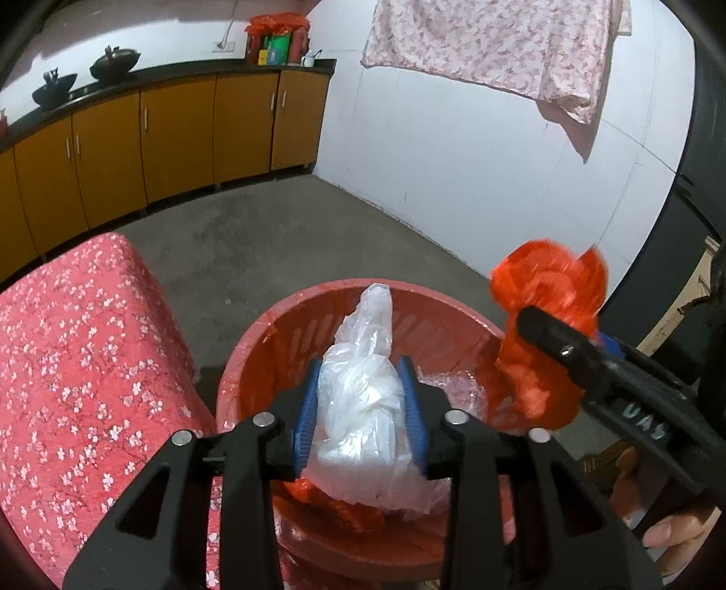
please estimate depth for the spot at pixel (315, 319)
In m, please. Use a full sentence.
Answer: The range from the camera to the spot at pixel (315, 319) is 0.27 m.
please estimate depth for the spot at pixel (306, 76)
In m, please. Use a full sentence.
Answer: The range from the camera to the spot at pixel (306, 76) is 1.28 m.
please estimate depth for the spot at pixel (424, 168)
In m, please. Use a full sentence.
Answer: The range from the camera to the spot at pixel (424, 168) is 1.26 m.
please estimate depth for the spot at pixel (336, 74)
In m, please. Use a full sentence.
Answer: The range from the camera to the spot at pixel (336, 74) is 1.35 m.
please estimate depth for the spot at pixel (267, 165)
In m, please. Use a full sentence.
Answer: The range from the camera to the spot at pixel (267, 165) is 1.55 m.
